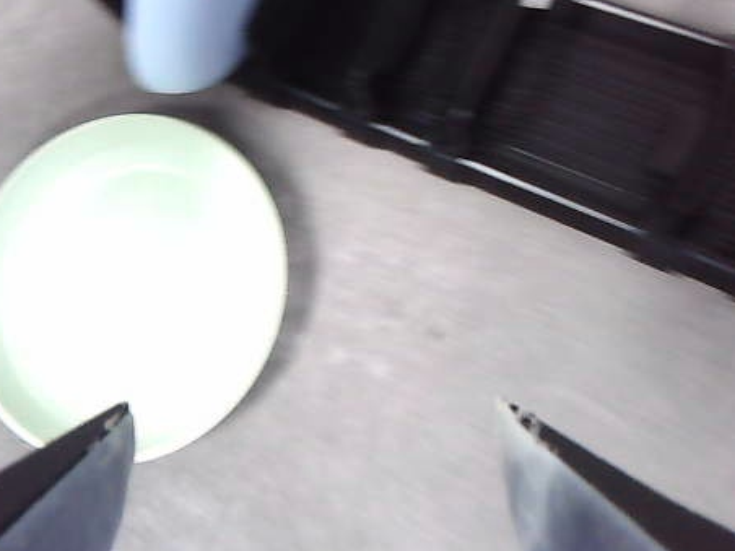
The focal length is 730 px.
1. depth from camera for the point at (311, 475)
Reply in plain English.
38.8cm, roughly.
2. How far does the camera sit from the point at (587, 208)? Reply in plain English.
About 36.5cm from the camera.
3. What depth would a depth sensor at the camera report for the rack at pixel (576, 106)? Reply in plain English.
Its depth is about 39.0cm.
4. Distance between the green plate at pixel (122, 285) and the rack at pixel (576, 106) please
Reply in plain English.
~27.5cm
5. Is the green plate at pixel (122, 285) more distant from the camera than 33cm?
Yes
